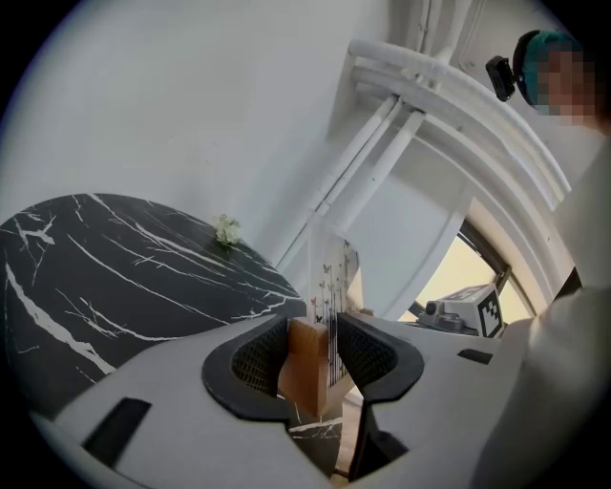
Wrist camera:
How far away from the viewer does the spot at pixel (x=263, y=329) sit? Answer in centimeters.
That's 8.4cm.
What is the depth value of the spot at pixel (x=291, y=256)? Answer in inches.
I'd say 30.2in.
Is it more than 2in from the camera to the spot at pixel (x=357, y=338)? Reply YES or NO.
YES
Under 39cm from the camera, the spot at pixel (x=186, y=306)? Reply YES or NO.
YES
